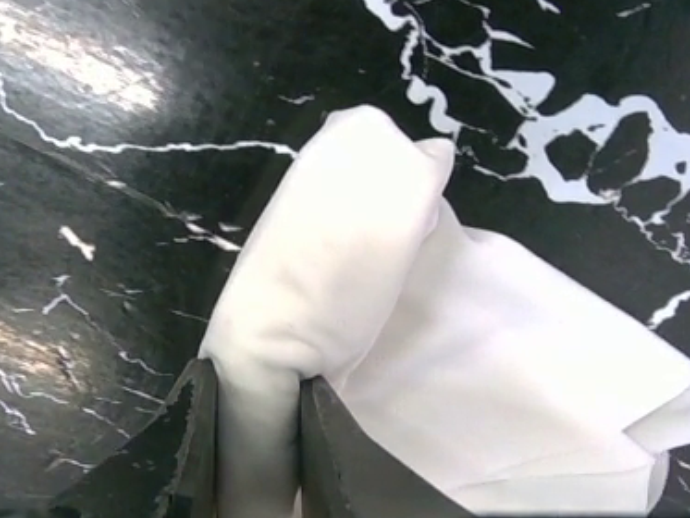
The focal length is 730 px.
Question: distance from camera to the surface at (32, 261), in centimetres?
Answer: 14.0 centimetres

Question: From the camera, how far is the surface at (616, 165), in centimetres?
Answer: 15.6 centimetres

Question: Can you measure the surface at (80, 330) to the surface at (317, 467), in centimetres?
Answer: 6.4 centimetres

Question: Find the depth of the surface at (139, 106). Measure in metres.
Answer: 0.136 metres

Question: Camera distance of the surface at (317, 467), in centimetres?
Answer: 11.0 centimetres

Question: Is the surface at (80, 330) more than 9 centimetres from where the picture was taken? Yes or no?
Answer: yes

